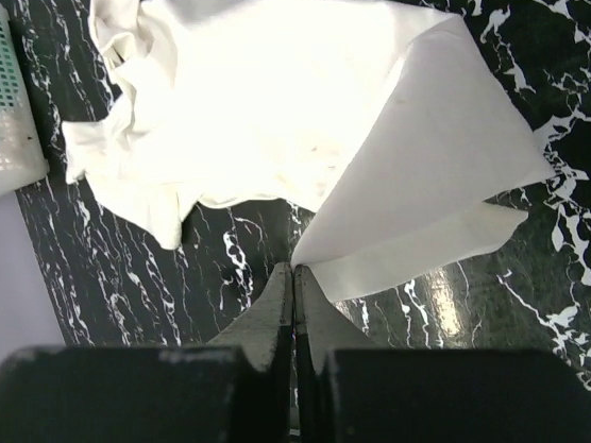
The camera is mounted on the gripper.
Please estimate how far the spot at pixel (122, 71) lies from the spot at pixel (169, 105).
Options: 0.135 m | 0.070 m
0.070 m
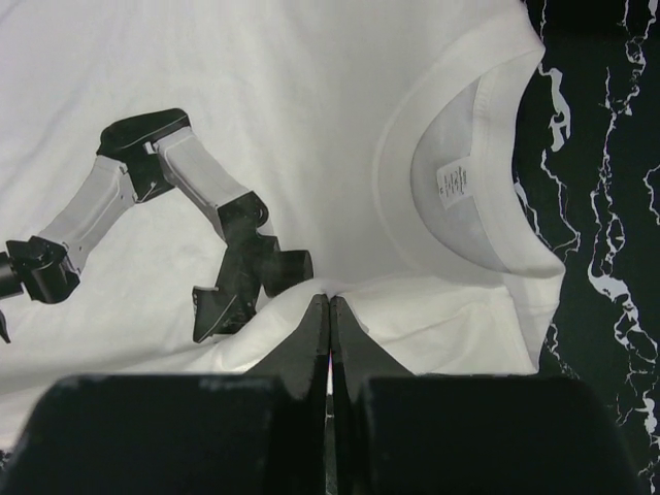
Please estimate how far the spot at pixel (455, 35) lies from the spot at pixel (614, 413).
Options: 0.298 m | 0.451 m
0.298 m
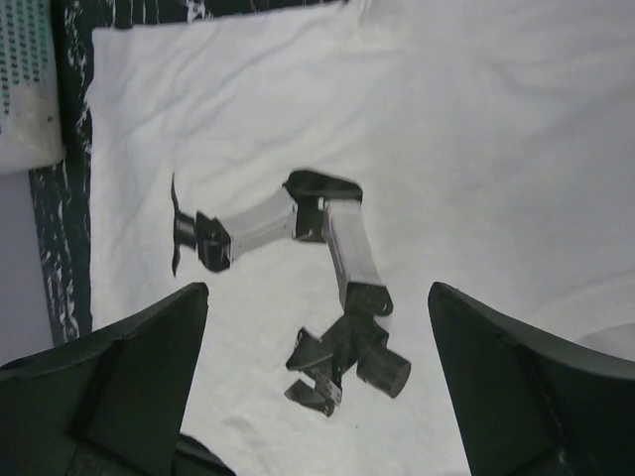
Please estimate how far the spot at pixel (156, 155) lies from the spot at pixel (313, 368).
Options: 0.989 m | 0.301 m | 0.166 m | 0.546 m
0.301 m
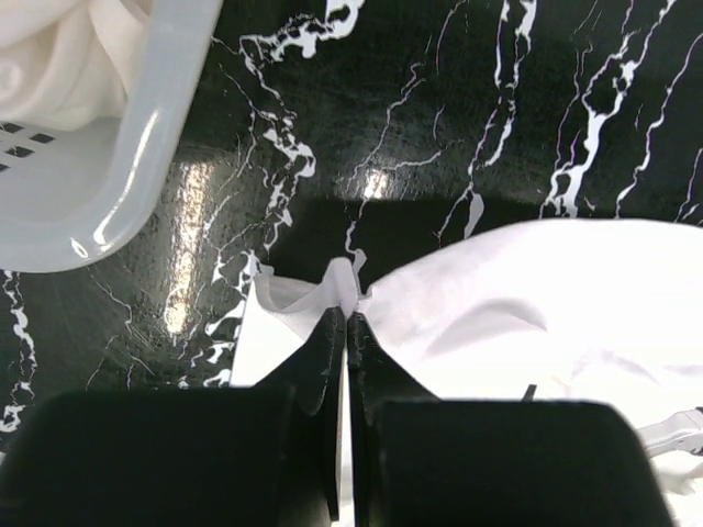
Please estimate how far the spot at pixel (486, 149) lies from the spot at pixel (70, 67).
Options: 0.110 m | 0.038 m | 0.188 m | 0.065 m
0.188 m
